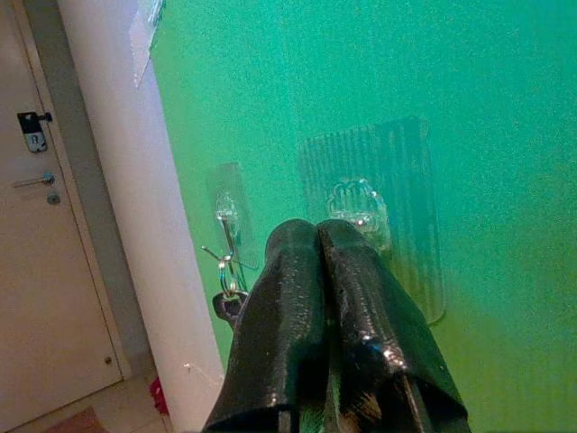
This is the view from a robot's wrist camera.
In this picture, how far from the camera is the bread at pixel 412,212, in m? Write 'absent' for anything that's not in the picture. absent
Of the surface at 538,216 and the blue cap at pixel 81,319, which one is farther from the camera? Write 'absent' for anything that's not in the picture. absent
